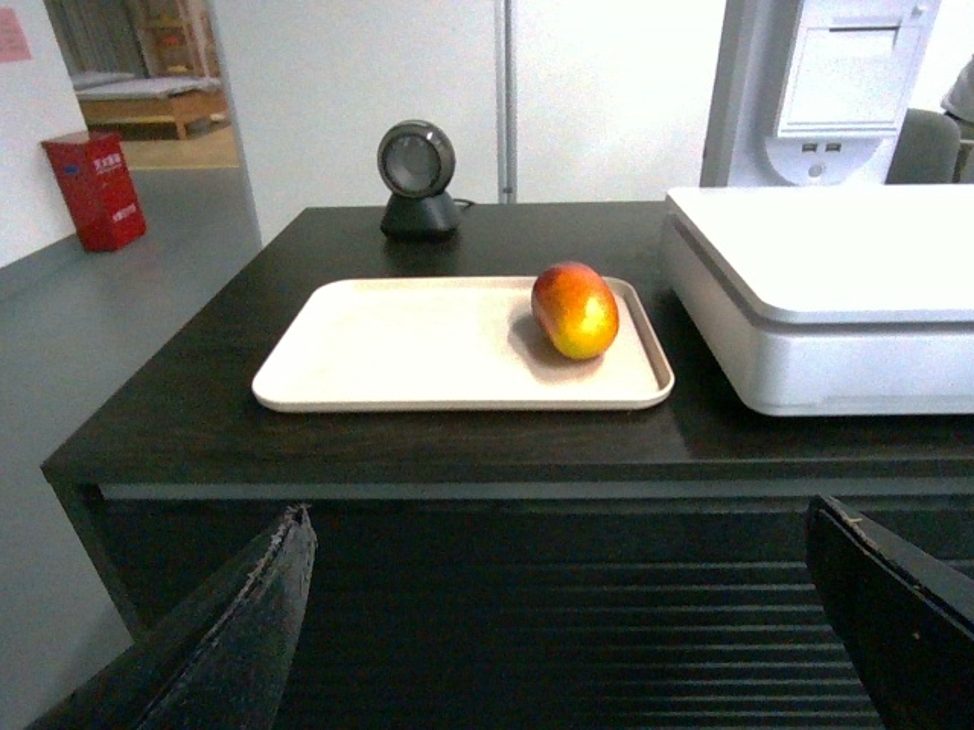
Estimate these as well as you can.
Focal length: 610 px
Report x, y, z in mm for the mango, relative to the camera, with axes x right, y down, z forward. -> (52, -56, 457)
